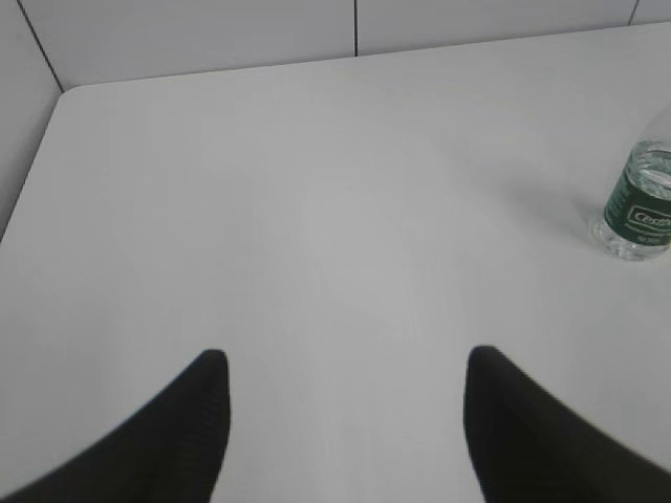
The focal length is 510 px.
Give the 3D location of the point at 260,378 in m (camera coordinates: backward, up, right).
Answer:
(-0.401, -0.112, -0.058)

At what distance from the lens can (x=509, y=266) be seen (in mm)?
458

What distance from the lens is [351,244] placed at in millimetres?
488

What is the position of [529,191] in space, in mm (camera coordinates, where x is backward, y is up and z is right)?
(-521, 43, 195)

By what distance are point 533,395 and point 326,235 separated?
410mm

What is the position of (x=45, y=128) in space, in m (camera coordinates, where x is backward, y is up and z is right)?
(-0.664, 0.135, -0.370)

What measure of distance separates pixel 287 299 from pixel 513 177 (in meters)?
0.267

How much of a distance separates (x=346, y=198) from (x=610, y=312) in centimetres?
25.9

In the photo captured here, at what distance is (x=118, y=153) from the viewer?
606 mm

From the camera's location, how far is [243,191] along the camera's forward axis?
549mm

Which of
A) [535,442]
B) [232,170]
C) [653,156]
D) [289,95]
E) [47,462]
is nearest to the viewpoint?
[535,442]

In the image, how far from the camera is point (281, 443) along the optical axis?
14.42 inches

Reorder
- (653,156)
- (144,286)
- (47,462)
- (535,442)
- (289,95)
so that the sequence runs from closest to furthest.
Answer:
(535,442) < (47,462) < (653,156) < (144,286) < (289,95)

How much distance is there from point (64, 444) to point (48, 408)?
0.036m

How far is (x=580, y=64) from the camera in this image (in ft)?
2.204

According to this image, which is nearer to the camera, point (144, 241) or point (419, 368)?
point (419, 368)

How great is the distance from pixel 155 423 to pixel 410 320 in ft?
1.169

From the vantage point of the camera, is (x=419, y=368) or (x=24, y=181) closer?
(x=419, y=368)

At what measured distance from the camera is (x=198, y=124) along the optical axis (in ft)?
2.086

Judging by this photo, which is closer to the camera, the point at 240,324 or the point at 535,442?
the point at 535,442

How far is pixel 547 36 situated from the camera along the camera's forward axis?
0.725 metres

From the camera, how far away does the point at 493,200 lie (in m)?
0.514

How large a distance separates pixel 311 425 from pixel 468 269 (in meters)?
0.192
